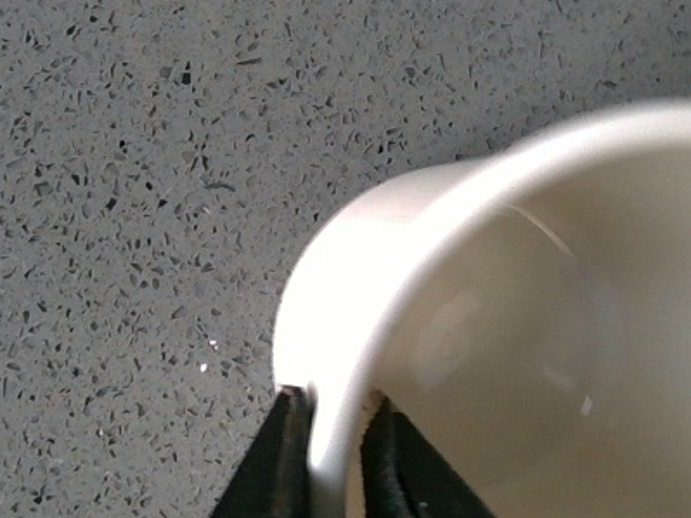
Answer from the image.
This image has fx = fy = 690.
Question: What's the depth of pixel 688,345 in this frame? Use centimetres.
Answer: roughly 15 centimetres

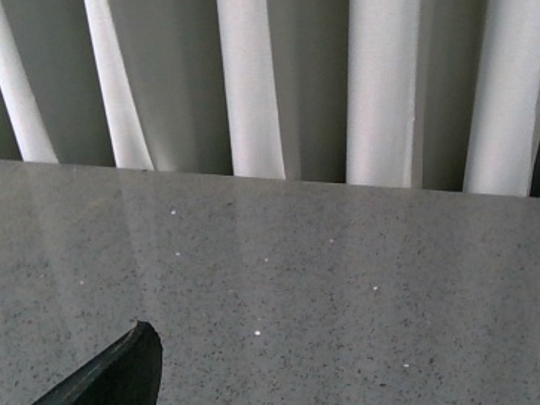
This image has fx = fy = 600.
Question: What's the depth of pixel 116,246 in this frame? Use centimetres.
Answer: roughly 58 centimetres

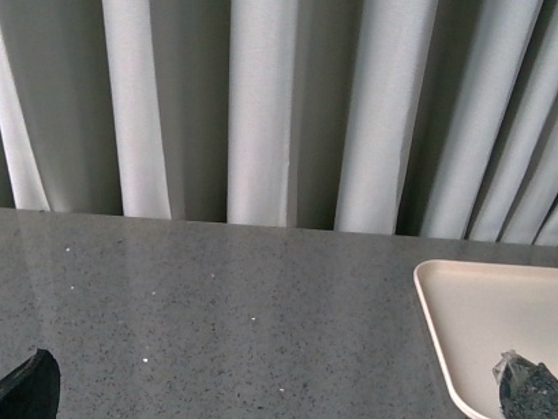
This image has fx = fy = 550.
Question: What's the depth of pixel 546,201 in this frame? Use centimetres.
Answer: roughly 64 centimetres

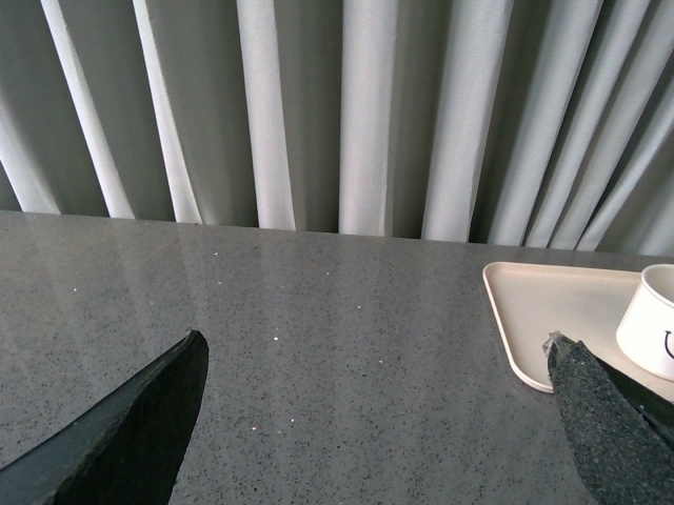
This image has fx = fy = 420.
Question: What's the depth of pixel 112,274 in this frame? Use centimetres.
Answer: roughly 56 centimetres

